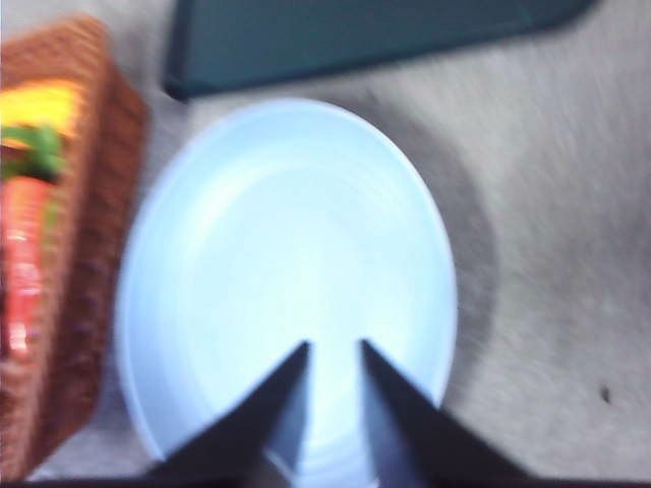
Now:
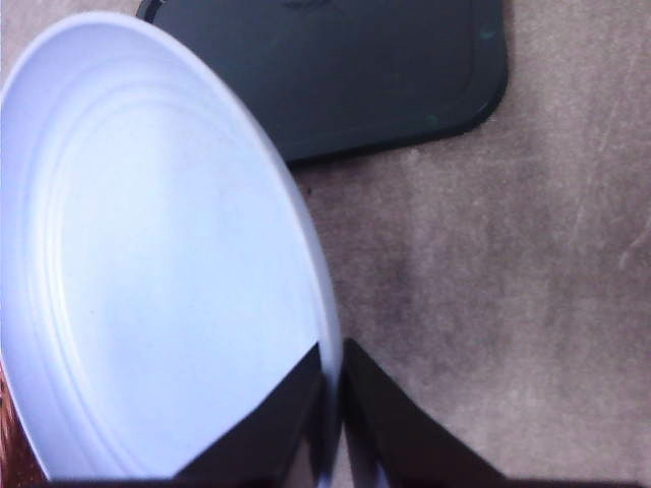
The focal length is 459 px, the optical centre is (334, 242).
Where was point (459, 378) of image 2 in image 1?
[529, 285]
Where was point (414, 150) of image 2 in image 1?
[494, 49]
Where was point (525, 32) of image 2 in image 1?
out of view
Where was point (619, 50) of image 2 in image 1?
out of view
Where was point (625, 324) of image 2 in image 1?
out of view
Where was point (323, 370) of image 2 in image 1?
on the gripper
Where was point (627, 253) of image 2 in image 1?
out of view
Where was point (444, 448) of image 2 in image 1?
on the gripper
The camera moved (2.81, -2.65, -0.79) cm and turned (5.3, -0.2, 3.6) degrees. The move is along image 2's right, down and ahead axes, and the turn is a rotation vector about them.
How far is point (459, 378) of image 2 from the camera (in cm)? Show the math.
In image 1: (529, 285)
Lens distortion: small
Corrected for the turn = (529, 285) rotated by (-5.3, 0.2, -3.6) degrees = (537, 316)
Disparity in x = 537 − 459 = 78 px
Pixels from centre = 537 − 334 = 203 px
Depth = (focal length × move right − pixels from centre × move ahead) / disparity = (459 × 2.81 − 203 × (-0.79)) / 78 = (1289.79 − (-160.37)) / 78 = 1450.16 / 78 = 18.6 cm
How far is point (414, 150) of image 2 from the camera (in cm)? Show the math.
In image 1: (494, 49)
Lens distortion: small
Corrected for the turn = (494, 49) rotated by (-5.3, 0.2, -3.6) degrees = (480, 88)
Disparity in x = 480 − 414 = 66 px
Pixels from centre = 480 − 334 = 146 px
Depth = (focal length × move right − pixels from centre × move ahead) / disparity = (459 × 2.81 − 146 × (-0.79)) / 66 = (1289.79 − (-115.34)) / 66 = 1405.13 / 66 = 21.3 cm
